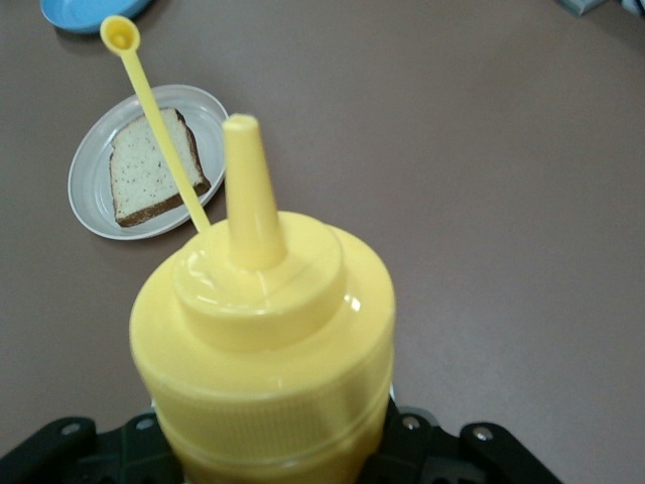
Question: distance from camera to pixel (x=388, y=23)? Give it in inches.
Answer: about 18.4 inches

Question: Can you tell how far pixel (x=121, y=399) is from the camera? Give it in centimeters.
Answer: about 35.3 centimeters

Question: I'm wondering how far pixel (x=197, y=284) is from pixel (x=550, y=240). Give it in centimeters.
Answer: about 33.8 centimeters

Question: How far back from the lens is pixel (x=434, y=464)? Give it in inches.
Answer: about 4.1 inches

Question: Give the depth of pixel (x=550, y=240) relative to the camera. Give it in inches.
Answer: about 13.1 inches

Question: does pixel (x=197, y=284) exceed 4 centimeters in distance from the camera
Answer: yes

